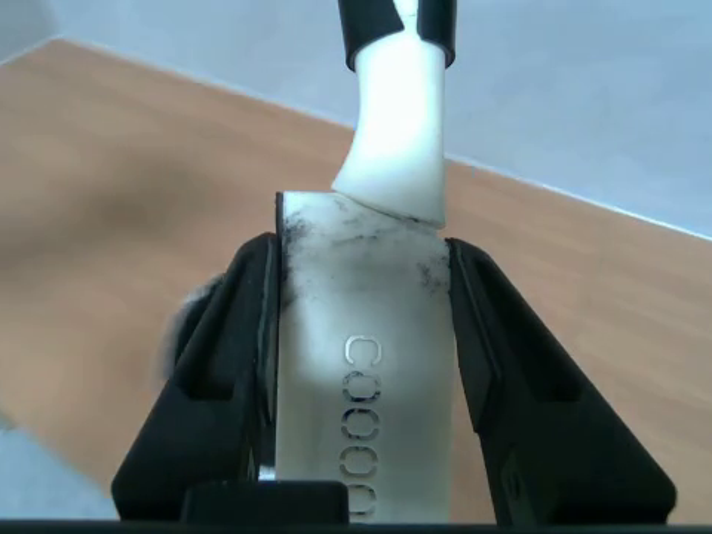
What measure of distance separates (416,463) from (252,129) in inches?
30.07

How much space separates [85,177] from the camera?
0.703 meters

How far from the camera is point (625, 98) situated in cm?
59.0

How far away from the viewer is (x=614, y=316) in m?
0.563

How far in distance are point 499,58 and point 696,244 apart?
354 mm

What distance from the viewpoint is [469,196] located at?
2.282 feet

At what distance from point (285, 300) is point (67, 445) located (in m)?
0.428

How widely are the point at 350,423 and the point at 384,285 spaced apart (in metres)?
0.035

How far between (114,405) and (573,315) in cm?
50.0

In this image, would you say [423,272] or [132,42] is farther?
[132,42]

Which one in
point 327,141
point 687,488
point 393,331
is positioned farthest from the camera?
point 327,141

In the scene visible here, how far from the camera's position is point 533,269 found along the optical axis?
0.606m

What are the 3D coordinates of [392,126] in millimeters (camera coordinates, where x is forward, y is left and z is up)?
(129, -9, 37)

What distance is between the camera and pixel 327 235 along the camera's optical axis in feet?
0.406

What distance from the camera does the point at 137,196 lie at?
67.4 centimetres

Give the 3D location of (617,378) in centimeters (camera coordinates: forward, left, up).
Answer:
(50.7, -26.7, -11.5)

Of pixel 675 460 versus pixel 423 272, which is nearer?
pixel 423 272

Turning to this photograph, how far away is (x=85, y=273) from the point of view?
573mm

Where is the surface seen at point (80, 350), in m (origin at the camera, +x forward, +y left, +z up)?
(0.498, 0.296, -0.090)

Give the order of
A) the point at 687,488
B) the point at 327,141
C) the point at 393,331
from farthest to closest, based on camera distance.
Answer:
the point at 327,141
the point at 687,488
the point at 393,331

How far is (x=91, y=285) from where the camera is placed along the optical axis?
560mm

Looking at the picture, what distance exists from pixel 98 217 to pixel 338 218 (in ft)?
2.061

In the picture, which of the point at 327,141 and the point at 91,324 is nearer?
the point at 91,324
